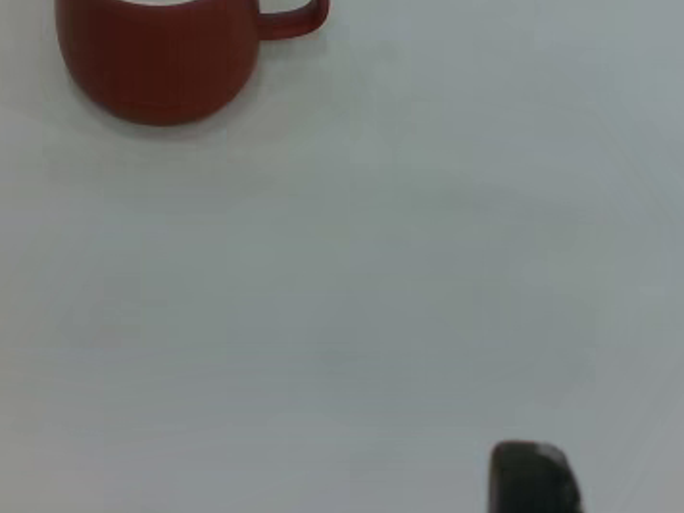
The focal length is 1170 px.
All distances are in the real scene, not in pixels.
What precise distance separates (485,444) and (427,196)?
0.119 metres

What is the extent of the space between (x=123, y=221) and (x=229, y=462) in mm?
120

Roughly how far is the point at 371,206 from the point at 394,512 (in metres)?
0.139

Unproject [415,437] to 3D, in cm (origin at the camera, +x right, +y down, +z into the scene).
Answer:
(3.0, 7.4, 48.5)

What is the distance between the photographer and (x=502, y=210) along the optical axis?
21.19 inches

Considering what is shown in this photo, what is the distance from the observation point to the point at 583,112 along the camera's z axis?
22.31 inches

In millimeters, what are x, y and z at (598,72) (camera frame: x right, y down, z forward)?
(127, -92, 579)

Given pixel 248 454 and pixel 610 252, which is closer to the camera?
pixel 248 454

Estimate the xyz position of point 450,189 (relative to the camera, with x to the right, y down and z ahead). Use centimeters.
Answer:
(5.0, -3.1, 54.1)

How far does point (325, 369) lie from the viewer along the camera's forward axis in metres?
0.495

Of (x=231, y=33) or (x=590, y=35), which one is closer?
(x=231, y=33)

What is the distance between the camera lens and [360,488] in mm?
474

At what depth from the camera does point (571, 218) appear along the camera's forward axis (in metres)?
0.539

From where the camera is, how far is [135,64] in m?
0.511

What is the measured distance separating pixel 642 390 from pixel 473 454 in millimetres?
80

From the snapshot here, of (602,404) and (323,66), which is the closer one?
(602,404)

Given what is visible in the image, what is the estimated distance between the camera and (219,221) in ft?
1.717

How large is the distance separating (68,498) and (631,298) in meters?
0.254

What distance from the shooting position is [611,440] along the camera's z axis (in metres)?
0.491

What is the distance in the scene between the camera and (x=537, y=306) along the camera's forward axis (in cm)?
51.7

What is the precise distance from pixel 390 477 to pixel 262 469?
0.052m
